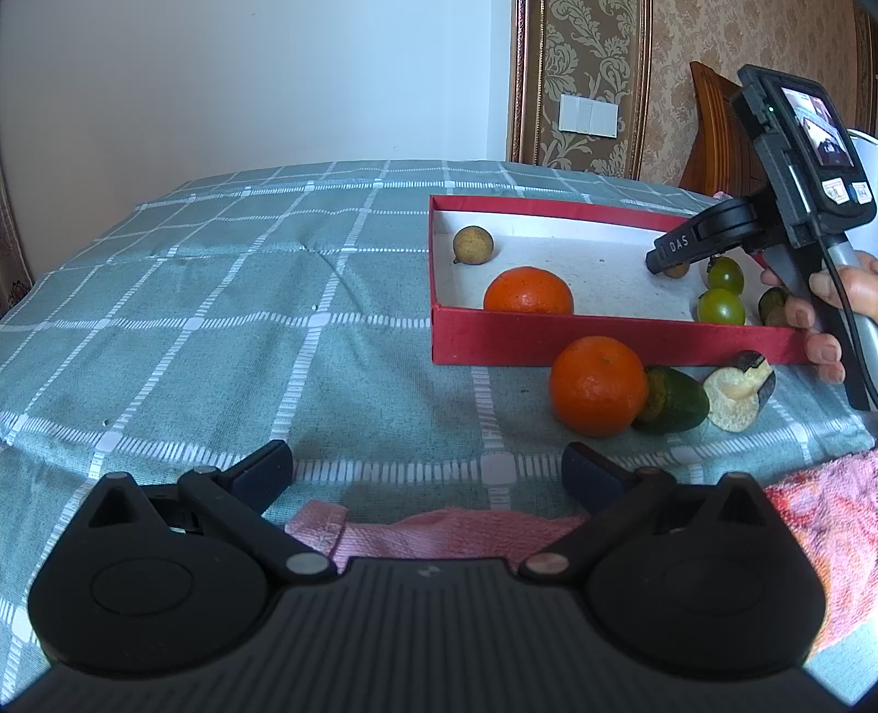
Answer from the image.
closer: the brown longan or the green fruit:
the green fruit
Euclidean the brown longan seen at (x=472, y=244)–the red box seen at (x=669, y=343):
150 mm
object width the brown longan:
30 mm
